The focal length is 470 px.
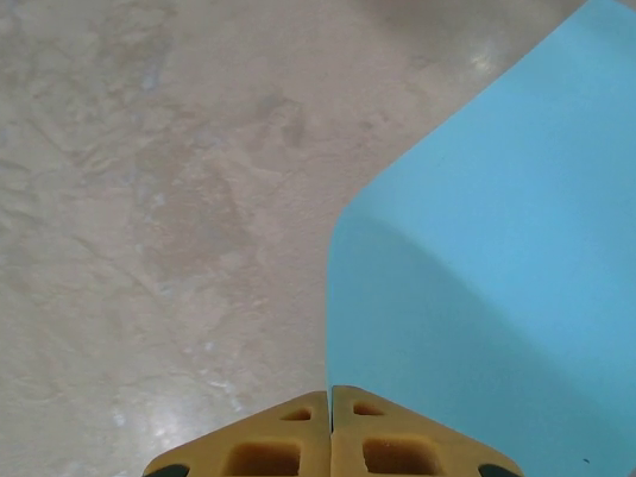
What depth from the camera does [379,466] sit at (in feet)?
0.239

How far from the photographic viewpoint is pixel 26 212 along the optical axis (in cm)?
20.4

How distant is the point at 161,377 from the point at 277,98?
0.117 metres

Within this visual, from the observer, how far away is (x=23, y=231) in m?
0.200

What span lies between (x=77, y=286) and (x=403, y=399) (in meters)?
0.130

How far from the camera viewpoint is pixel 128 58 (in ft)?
0.747

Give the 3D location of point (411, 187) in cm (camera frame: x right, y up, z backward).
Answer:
(3.3, 1.8, -16.3)

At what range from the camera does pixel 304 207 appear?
17.2 cm

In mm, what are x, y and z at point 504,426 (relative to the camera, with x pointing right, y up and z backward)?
(52, -52, -127)

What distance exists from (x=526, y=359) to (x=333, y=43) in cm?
14.6

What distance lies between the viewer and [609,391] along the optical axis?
0.124 meters

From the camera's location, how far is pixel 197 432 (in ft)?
0.489

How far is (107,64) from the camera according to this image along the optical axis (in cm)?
23.0

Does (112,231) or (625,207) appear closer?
(625,207)

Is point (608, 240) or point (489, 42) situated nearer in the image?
point (608, 240)

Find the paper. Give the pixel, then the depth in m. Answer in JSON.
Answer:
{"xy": [524, 282], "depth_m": 0.140}

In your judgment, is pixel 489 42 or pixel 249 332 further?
pixel 489 42

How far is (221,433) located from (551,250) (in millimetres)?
113
